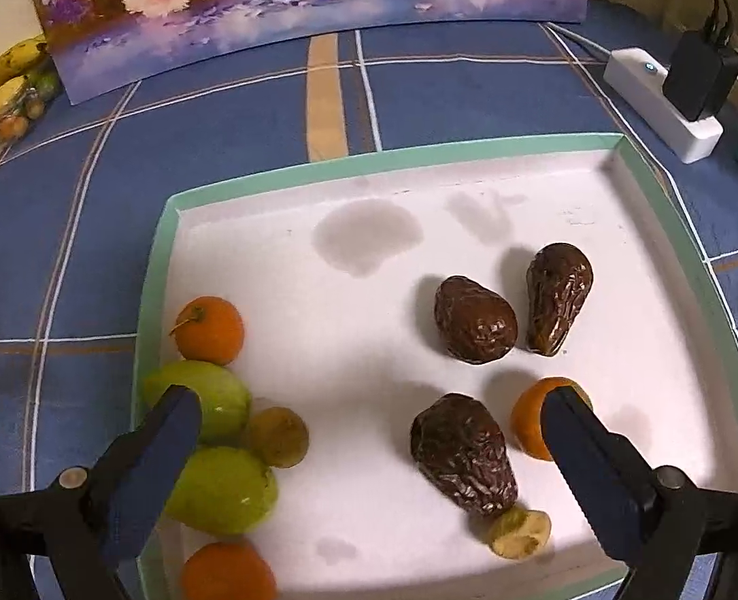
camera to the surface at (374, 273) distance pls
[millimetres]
The camera is 219 millimeters from the surface at (374, 273).
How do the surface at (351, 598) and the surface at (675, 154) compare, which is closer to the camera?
The surface at (351, 598) is closer.
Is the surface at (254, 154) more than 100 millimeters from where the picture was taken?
Yes
